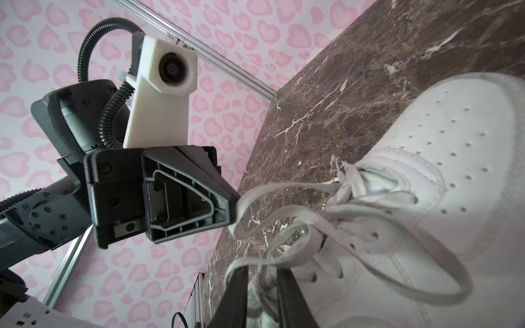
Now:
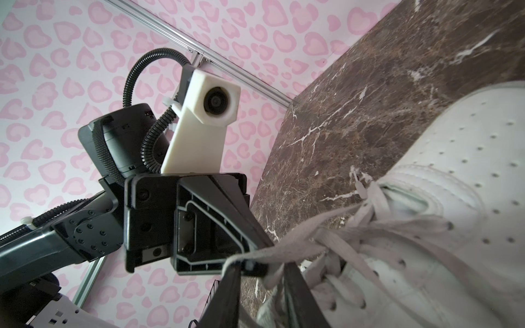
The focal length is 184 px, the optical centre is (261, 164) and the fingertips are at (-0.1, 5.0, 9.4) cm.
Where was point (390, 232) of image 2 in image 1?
[365, 208]
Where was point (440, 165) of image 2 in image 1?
[409, 147]
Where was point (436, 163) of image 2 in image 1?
[406, 145]
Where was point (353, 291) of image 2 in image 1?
[332, 263]
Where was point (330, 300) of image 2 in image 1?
[311, 273]
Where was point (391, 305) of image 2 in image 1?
[365, 273]
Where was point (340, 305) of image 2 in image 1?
[319, 277]
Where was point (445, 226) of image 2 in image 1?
[412, 200]
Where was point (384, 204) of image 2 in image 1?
[360, 184]
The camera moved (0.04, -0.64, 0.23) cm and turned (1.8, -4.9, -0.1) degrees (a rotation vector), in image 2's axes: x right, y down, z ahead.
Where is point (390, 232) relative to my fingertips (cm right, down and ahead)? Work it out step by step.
Match in image 1: (365, 208)
Lens distortion: small, but non-square pixels can throw off triangulation
Depth: about 9.7 cm
Right of the camera: about 6.8 cm
Down from the camera: about 3.3 cm
Offset = (right, down, depth) - fingertips = (6.8, 3.3, 9.7) - (-0.1, 5.0, 9.4) = (6.9, -1.7, 0.3) cm
Would the fingertips close on that exact spot? no
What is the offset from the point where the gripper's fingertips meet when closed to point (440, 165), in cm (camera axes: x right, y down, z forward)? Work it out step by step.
Match in image 1: (409, 147)
Lens distortion: small, but non-square pixels can throw off triangulation
Depth: about 9.9 cm
Right of the camera = (x - centre x) * depth / focal length = (440 - 261) * 9.9 / 184 = 9.6 cm
Down from the camera = (y - centre y) * depth / focal length = (165 - 164) * 9.9 / 184 = 0.1 cm
Offset = (right, down, depth) - fingertips = (9.6, 0.1, 9.9) - (-0.1, 5.0, 9.4) = (9.7, -4.9, 0.5) cm
Would the fingertips close on that exact spot? no
